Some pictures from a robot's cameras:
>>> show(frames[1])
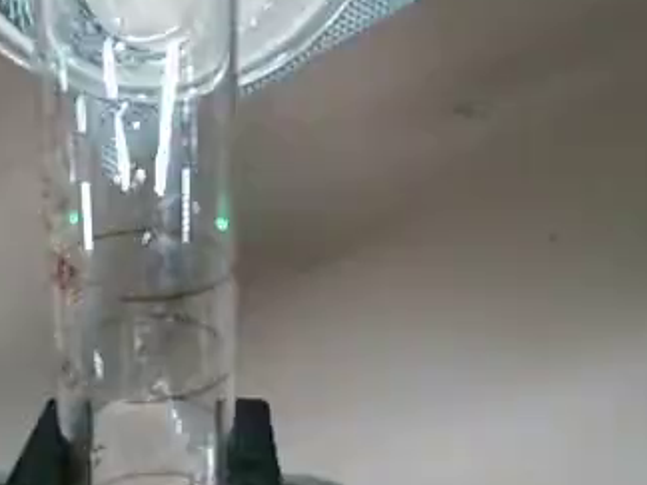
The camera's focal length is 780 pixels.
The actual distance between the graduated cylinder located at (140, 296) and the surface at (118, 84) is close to 33 mm.
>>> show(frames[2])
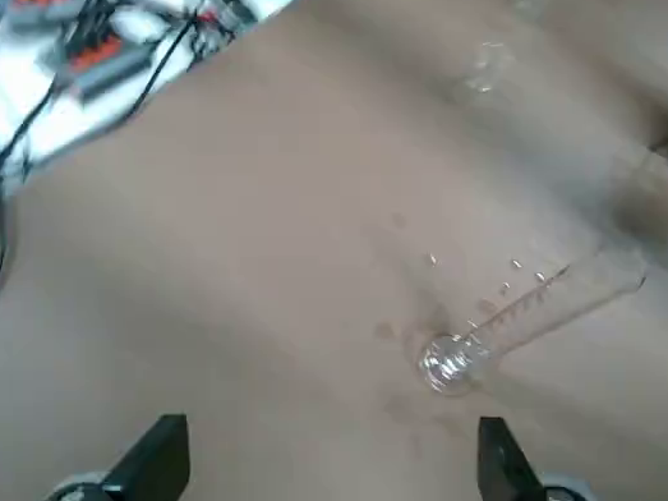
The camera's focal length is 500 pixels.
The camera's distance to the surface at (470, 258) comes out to 528 mm.
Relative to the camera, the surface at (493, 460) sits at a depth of 115 mm.
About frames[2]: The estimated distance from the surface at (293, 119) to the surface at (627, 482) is 506 mm.
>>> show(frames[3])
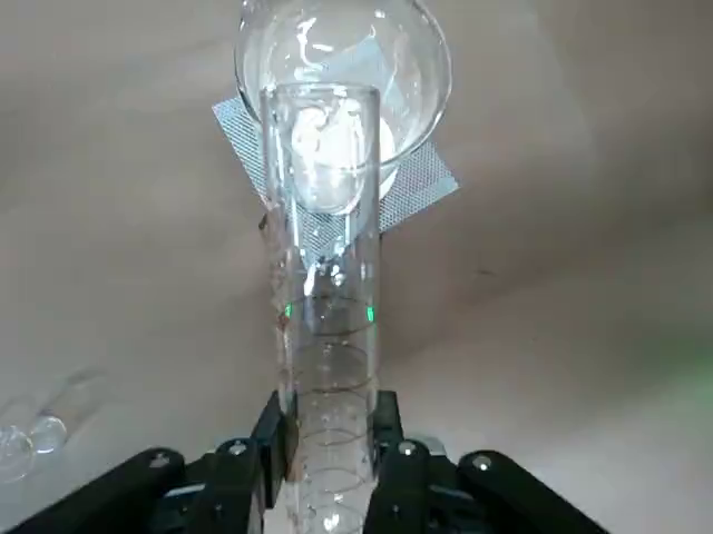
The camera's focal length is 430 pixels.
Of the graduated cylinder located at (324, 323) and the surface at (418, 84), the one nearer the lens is the graduated cylinder located at (324, 323).
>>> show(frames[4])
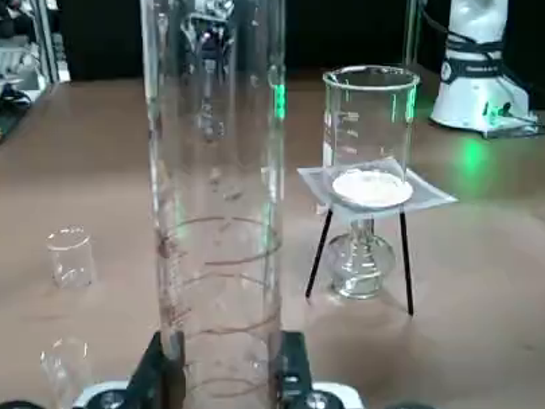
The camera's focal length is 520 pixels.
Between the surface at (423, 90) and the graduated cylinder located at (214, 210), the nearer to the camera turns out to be the graduated cylinder located at (214, 210).
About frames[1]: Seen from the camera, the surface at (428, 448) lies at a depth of 468 mm.
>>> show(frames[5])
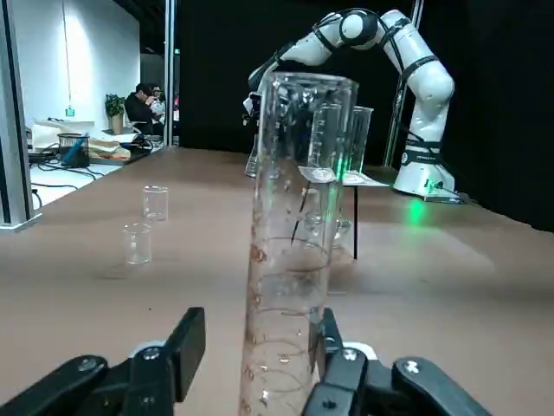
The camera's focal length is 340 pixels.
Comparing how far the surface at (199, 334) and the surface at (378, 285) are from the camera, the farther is the surface at (378, 285).
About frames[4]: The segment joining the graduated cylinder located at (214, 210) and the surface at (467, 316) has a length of 516 mm.
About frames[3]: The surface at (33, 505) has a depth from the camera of 373 mm.
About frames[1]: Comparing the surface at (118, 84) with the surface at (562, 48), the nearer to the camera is the surface at (118, 84).
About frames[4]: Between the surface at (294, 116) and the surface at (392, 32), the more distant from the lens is the surface at (392, 32).
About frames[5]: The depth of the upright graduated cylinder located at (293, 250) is 121 mm.
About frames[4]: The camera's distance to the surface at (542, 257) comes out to 668 mm.
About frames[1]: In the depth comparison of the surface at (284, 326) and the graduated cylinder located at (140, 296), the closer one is the graduated cylinder located at (140, 296).
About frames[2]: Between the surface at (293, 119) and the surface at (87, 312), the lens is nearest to the surface at (87, 312).
